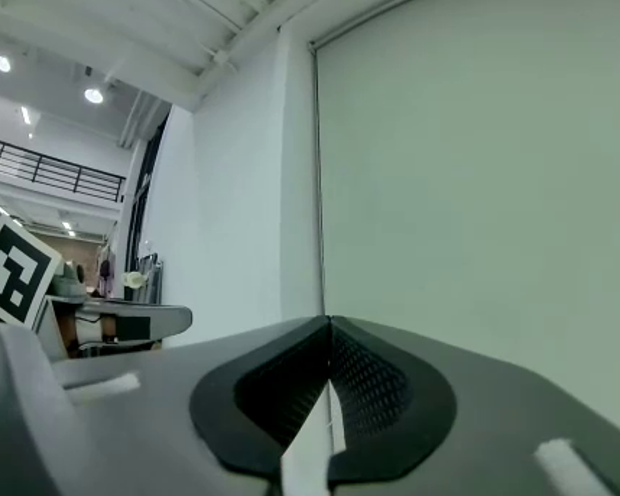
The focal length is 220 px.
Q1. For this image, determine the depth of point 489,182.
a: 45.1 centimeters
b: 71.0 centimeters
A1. a

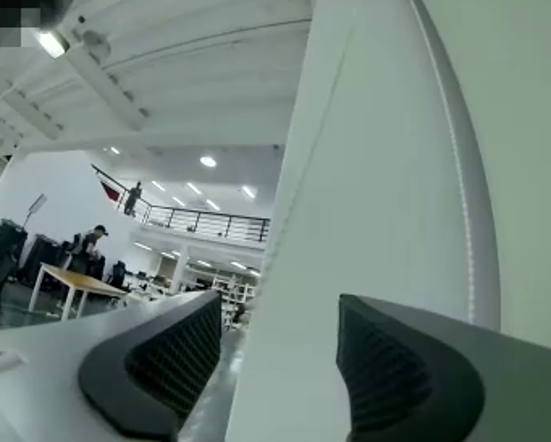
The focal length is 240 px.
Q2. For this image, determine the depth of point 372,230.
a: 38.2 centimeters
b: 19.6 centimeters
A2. b

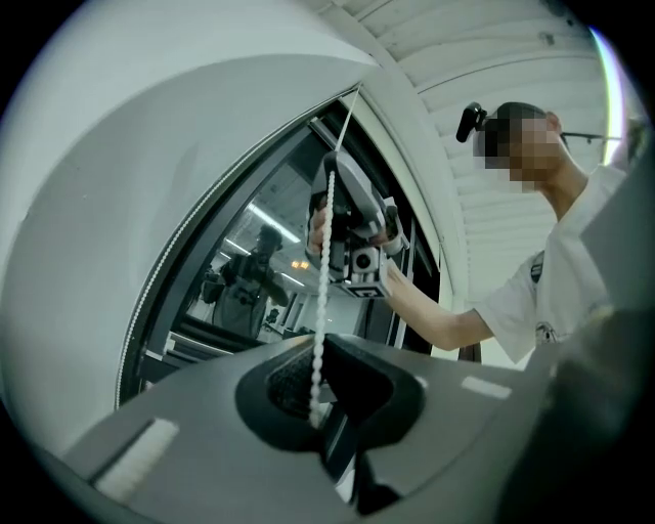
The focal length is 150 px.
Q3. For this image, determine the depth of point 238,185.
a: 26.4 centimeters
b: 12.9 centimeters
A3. a

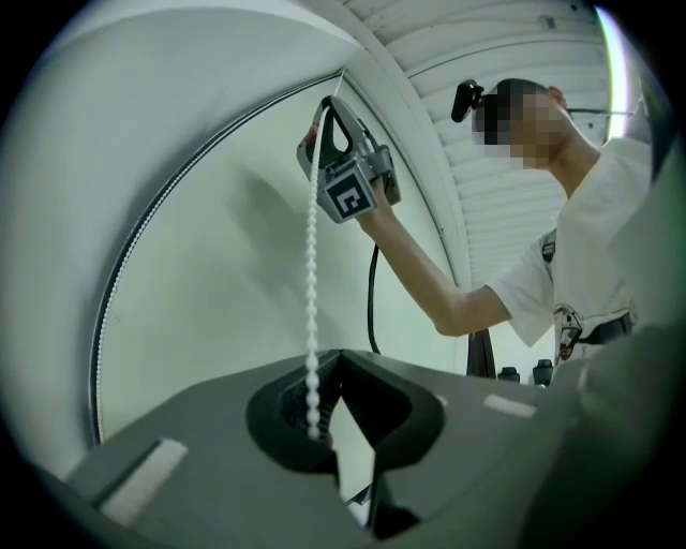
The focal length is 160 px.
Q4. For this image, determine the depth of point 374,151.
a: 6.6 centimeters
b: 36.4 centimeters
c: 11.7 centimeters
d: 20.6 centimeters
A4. d

